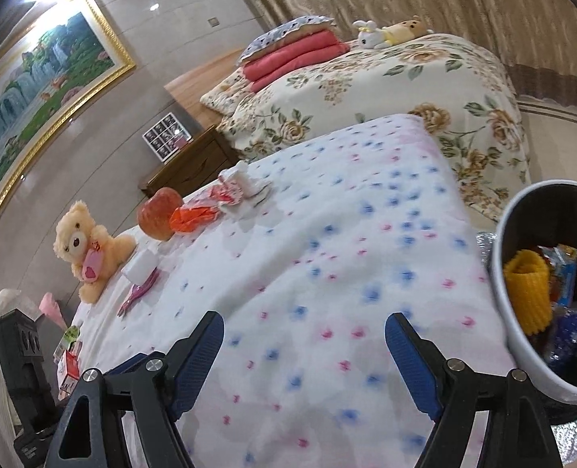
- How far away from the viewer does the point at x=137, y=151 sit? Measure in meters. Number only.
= 1.352
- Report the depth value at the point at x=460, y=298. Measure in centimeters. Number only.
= 11.5
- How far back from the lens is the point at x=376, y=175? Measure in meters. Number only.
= 0.228
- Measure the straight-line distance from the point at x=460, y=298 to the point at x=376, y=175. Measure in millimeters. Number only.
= 148
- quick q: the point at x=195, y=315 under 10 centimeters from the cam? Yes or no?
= no
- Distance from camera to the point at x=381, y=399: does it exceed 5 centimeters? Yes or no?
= yes
